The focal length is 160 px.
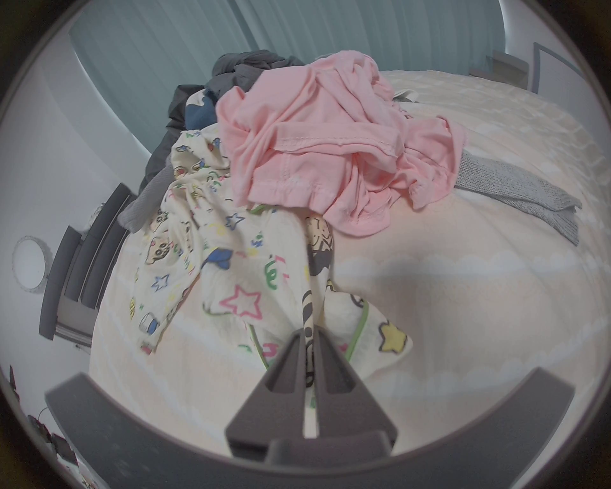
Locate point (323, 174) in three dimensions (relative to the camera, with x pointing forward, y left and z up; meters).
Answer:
(0.109, -0.012, 0.048)

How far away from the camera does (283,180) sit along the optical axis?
116 mm

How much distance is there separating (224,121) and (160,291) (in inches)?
7.81

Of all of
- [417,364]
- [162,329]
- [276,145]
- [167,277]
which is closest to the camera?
[417,364]

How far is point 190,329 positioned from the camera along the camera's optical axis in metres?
0.13

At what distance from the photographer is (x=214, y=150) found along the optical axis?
0.557 feet

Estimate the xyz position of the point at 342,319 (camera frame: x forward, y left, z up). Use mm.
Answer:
(88, -21, -43)

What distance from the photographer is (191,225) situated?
0.564 ft

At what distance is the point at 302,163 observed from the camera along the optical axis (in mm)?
110

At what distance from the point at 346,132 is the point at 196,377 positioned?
0.23 m

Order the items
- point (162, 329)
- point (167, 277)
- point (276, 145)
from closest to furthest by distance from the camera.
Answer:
point (276, 145) → point (162, 329) → point (167, 277)

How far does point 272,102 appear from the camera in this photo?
0.10 m

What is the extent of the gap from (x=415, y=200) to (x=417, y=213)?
0.01 meters

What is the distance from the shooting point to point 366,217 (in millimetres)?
122

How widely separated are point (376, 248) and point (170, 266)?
0.776ft

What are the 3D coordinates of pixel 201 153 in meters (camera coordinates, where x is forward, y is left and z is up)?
(0.165, 0.127, 0.110)

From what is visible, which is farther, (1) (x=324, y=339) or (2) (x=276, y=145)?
(2) (x=276, y=145)

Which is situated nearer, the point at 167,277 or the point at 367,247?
the point at 367,247

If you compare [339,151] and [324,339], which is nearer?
[324,339]

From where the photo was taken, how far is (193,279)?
157mm

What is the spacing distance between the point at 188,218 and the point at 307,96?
0.18 m

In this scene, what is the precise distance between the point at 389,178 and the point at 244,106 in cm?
12.9

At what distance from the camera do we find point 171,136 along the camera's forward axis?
28.9 cm
